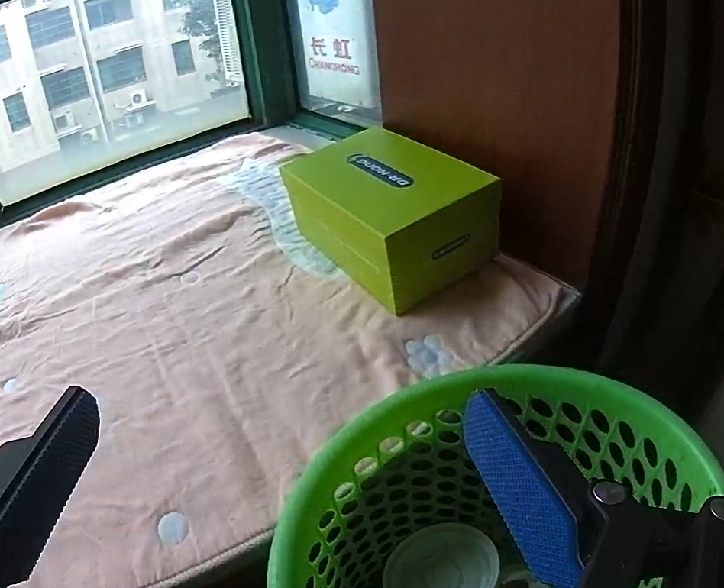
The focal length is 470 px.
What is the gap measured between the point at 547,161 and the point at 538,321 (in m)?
0.145

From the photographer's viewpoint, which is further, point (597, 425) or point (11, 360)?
point (11, 360)

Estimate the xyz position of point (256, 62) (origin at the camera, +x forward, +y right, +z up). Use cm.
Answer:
(85.3, -20.2, 46.9)

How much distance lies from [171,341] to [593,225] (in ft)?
1.337

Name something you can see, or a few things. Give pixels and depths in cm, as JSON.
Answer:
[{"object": "round green perforated plastic basket", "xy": [316, 540], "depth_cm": 24.6}]

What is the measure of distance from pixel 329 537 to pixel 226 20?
923 millimetres

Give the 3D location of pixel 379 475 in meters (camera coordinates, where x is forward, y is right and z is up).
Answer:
(0.309, 0.016, -0.125)

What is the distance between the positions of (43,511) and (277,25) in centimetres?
96.6

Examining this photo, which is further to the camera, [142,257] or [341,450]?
[142,257]

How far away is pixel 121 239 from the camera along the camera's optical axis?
0.585 meters

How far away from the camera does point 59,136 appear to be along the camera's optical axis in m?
0.703

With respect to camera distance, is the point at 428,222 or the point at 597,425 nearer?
the point at 597,425

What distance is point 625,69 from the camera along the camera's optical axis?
0.303 m

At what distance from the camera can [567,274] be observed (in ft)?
1.446

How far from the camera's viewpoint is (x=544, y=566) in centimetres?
7.4

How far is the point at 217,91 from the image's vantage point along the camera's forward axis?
877mm

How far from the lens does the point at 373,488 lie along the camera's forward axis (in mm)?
308

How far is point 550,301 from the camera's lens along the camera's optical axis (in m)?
0.423
